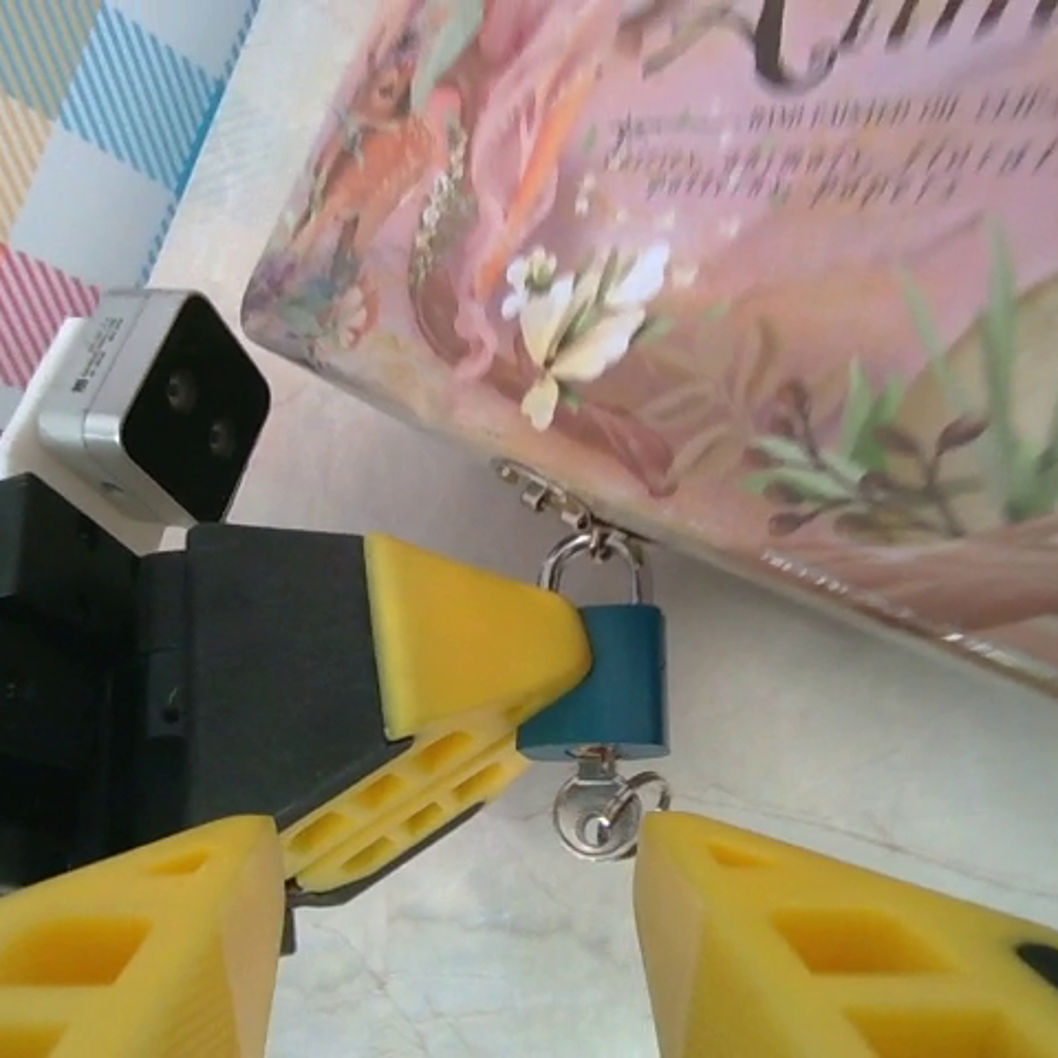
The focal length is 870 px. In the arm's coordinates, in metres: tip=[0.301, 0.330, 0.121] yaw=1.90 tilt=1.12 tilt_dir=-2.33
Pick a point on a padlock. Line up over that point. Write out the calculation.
Padlock: pixel (616, 710)
Spot straight below the gripper: (593, 873)
Error right in the image ~ -0.007 m (measured parallel to the ground, though from here the point appears right of the landing spot)
Error up in the image ~ 0.026 m
Image right, in the arm's axes = (cos(yaw), sin(yaw)) = (cos(1.90), sin(1.90)) = (-0.323, 0.946)
Image up, in the arm's axes = (-sin(yaw), cos(yaw)) = (-0.946, -0.323)
Move = error right * image right + error up * image up = -0.007 * (-0.323, 0.946) + 0.026 * (-0.946, -0.323) = (-0.022, -0.015) m
Goal = tip + move = (0.301, 0.330) + (-0.022, -0.015) = (0.279, 0.315) m
Length of the move = sqrt((-0.022)**2 + (-0.015)**2) = 0.027 m
Lined up to begin with (within 0.02 m)? 0.027 >= 0.02, so no
